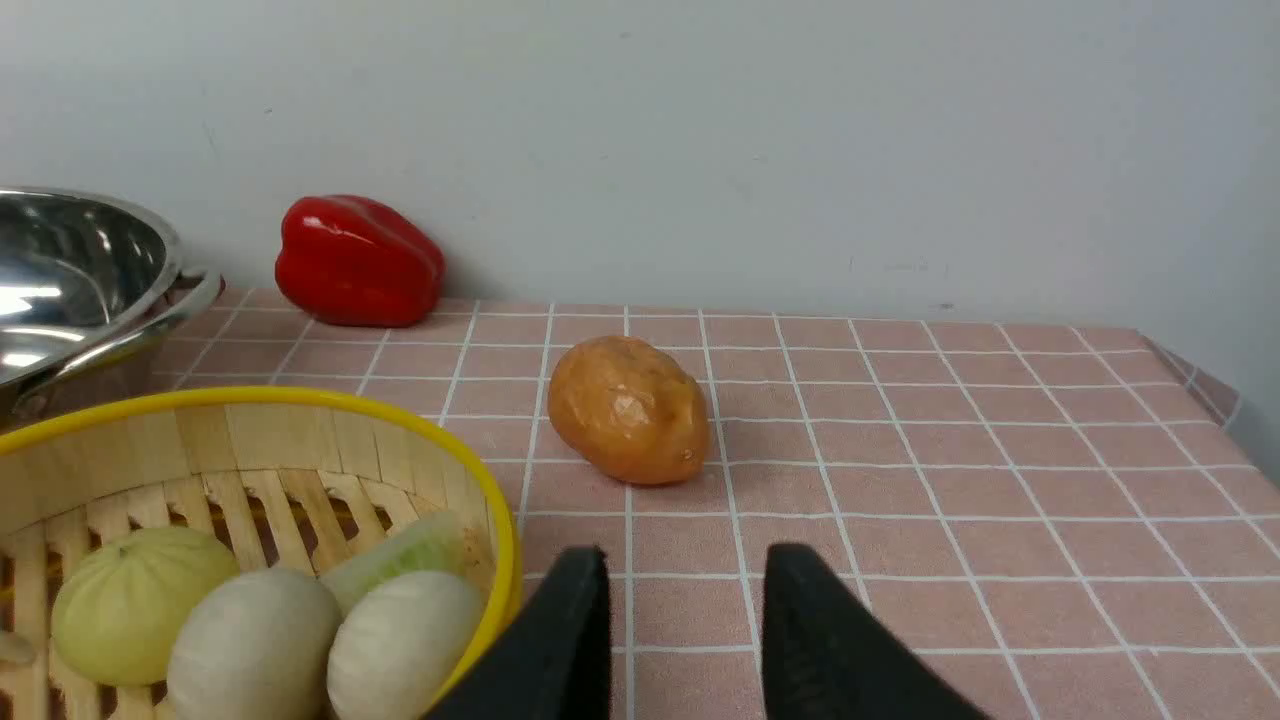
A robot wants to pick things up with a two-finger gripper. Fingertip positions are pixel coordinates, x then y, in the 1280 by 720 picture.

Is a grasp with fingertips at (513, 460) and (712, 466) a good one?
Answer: No

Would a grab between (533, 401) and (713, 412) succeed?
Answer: Yes

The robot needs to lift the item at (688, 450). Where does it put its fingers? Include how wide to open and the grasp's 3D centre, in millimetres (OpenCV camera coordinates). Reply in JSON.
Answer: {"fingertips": [[532, 422], [714, 416]], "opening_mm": 85, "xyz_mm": [-16, 20, 419]}

